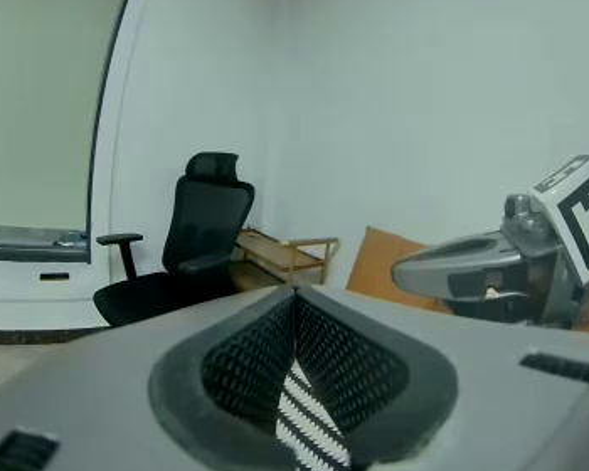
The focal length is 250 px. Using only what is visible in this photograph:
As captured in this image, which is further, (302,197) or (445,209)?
(302,197)

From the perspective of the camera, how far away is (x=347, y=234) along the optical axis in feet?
4.092

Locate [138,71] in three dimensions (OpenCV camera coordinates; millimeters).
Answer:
(-831, -814, 1011)

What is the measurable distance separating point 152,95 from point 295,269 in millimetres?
1156

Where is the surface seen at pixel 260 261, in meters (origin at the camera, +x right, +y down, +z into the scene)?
(-0.219, 0.171, 1.664)

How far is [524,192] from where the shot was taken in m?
0.691

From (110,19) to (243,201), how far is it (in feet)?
4.392

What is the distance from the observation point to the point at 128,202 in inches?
46.84

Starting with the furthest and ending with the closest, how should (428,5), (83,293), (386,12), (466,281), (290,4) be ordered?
(290,4) > (83,293) > (386,12) > (428,5) > (466,281)

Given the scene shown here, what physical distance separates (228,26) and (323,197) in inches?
49.65

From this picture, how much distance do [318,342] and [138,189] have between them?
4.611 ft

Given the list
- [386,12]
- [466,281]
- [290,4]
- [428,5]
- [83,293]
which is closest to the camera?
[466,281]

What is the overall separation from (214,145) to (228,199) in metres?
0.418

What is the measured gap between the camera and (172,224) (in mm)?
1315

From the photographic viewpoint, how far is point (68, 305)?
1.091 meters

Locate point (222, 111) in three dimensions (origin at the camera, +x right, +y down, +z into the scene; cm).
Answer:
(-44.1, -73.7, 138.2)

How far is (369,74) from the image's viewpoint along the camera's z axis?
40.95 inches

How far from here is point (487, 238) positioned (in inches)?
8.28

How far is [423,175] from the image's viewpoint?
37.41 inches

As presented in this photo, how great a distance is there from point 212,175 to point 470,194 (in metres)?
1.174

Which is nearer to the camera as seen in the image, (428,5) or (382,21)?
(428,5)

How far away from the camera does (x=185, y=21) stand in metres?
1.058

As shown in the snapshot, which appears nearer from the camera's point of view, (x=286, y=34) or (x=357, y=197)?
(x=357, y=197)
